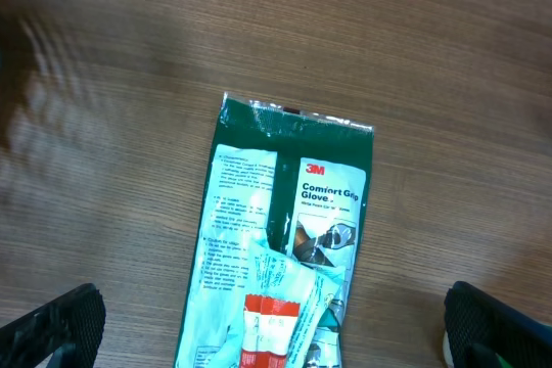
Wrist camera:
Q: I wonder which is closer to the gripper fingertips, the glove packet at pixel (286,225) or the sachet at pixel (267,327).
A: sachet
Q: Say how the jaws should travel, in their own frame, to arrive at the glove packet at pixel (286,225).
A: right 0.7 cm / down 7.4 cm / forward 15.3 cm
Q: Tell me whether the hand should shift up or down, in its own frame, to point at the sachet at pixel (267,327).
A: down
